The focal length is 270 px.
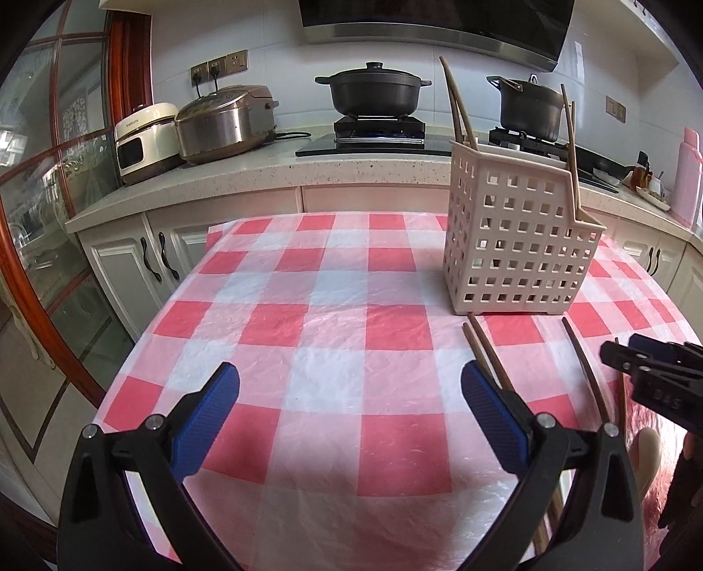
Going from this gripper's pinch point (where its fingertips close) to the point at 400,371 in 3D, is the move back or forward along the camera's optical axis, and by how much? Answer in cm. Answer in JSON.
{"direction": "forward", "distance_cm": 6.6}

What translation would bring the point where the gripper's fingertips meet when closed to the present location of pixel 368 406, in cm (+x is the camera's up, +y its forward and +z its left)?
(-4.6, 4.4, -1.3)

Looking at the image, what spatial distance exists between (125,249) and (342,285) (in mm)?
646

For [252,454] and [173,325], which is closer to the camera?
[252,454]

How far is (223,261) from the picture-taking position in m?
0.348

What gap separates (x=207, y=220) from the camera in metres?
0.484

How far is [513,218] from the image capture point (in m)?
0.176

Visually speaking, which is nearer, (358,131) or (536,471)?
(536,471)

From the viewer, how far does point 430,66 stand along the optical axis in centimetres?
69.2

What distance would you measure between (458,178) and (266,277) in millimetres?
232

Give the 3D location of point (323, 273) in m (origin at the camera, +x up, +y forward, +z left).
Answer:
(0.018, 0.309, 0.031)

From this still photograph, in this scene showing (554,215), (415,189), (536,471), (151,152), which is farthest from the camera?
(151,152)

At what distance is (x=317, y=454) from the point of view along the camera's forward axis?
14.6cm

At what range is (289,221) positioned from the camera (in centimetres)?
44.6

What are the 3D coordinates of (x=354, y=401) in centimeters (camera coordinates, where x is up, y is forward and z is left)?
(-7.8, 17.9, -0.3)

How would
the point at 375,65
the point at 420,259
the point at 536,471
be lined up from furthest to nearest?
1. the point at 375,65
2. the point at 420,259
3. the point at 536,471

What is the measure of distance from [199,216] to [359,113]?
431 mm

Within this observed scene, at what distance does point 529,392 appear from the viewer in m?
0.166

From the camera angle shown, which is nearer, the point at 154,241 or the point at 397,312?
the point at 397,312

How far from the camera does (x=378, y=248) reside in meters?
0.351

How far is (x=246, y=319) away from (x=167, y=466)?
0.212 metres

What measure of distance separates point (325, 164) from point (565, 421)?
44.2 cm

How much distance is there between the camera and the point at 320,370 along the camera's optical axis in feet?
0.661

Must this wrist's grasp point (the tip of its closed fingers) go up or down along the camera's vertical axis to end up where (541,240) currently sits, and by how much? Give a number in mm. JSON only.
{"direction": "up", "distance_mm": 75}

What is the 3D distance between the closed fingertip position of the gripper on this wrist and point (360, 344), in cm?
9.2

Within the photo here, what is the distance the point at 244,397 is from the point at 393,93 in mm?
644

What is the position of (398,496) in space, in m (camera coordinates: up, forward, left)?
(-0.120, 0.122, -0.028)
